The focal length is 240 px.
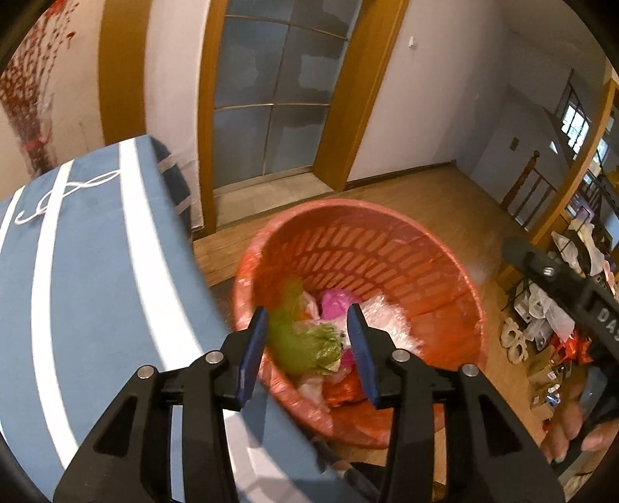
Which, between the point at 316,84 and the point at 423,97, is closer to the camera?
the point at 316,84

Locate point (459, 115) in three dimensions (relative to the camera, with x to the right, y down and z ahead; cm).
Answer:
(178.5, -160.9, 207.8)

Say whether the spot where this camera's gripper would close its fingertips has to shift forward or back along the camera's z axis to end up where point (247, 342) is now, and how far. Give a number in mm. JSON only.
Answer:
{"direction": "back", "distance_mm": 42}

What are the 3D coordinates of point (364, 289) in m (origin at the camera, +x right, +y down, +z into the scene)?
(0.094, 0.064, 0.390)

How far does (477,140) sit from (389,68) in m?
3.23

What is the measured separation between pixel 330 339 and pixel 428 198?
2172mm

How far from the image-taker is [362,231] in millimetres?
324

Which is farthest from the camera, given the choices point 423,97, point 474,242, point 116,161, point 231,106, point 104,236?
point 474,242

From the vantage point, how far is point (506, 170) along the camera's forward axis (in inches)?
113.67

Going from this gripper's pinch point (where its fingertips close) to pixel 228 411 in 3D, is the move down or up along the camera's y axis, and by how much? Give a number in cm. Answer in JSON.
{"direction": "down", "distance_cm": 6.2}

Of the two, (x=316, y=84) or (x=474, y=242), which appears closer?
(x=316, y=84)

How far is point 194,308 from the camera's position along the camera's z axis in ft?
0.51

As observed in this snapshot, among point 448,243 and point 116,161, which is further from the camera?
point 448,243

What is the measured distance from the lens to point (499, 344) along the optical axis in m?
1.07

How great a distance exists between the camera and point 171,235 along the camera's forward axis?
0.19 m

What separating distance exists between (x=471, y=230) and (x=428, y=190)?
0.61 metres

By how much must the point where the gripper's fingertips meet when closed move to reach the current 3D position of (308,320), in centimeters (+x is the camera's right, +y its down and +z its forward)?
(-0.1, 6.6, 20.4)

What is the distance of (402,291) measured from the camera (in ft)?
1.14

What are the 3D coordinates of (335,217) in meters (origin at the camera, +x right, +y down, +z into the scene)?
(0.034, -0.043, 0.301)

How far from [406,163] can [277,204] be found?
1.43 meters

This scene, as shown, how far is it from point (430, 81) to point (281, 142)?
1.33 metres

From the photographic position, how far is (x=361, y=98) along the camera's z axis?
3.901 feet

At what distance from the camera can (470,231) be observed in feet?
6.10

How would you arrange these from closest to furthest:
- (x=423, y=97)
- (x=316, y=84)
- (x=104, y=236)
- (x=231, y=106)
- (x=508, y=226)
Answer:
1. (x=104, y=236)
2. (x=231, y=106)
3. (x=316, y=84)
4. (x=423, y=97)
5. (x=508, y=226)

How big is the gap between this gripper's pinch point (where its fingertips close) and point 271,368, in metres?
0.06

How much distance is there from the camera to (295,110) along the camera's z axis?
128.6 cm

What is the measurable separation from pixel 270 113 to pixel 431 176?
7.053ft
